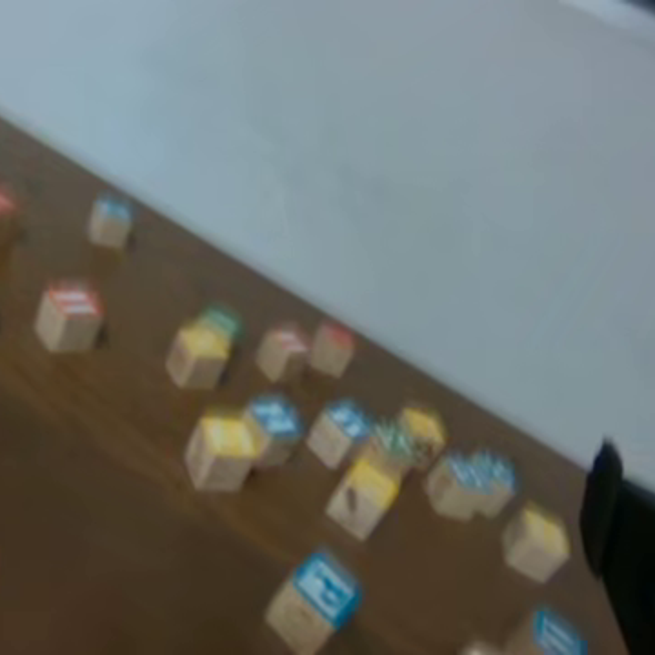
Forward gap along the gripper's axis between gripper tips and the yellow-faced cube at (222,452)? Tell me briefly.
Answer:
208 mm.
Compute the distance between the fingertips and the block at (534,539). Tell me briefly.
Answer:
379 mm.
How far must I translate sideways so my jaws align with the yellow-faced cube at (222,452)? Tell me briefly.
Answer:
About 32 mm to the left.
